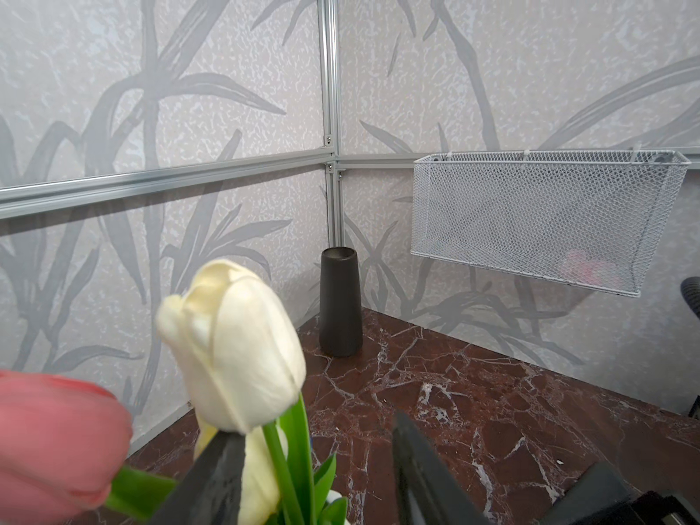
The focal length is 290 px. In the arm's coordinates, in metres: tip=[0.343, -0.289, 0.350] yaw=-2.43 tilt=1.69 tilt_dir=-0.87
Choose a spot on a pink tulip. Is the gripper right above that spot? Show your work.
Pink tulip: pixel (22, 435)
Where the gripper would land: (315, 431)
Offset right in the picture ≈ -0.076 m
Offset up in the picture ≈ -0.013 m
Picture right, in the arm's axes = (cos(yaw), sin(yaw)) = (cos(-2.43), sin(-2.43)) = (-0.757, -0.653)
Picture up, in the arm's axes = (-sin(yaw), cos(yaw)) = (0.653, -0.757)
Move = offset right × picture right + offset up × picture up = -0.076 × (-0.757, -0.653) + (-0.013) × (0.653, -0.757) = (0.049, 0.059) m
New position = tip + move = (0.343, -0.289) + (0.049, 0.059) = (0.392, -0.230) m
Length of the move = √(0.049² + 0.059²) = 0.077 m
Lined up (within 0.02 m)? 0.077 ≥ 0.02, so no
